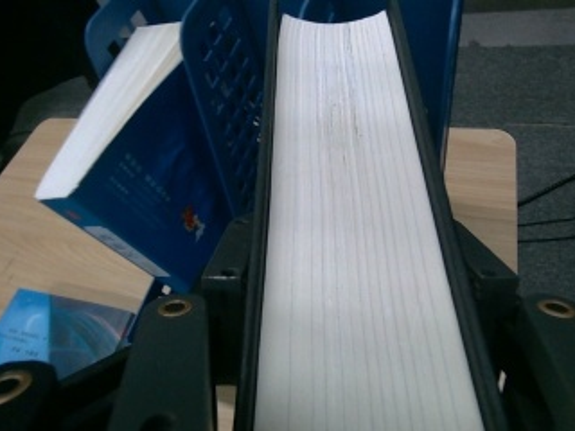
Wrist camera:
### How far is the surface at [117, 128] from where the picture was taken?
Approximately 0.256 metres.

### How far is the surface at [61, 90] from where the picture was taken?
Approximately 1.918 metres.

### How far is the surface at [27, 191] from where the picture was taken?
Approximately 0.649 metres.

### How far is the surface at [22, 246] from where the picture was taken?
Approximately 0.585 metres.

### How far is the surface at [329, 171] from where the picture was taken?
Approximately 0.086 metres.

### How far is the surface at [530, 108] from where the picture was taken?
Approximately 1.182 metres.

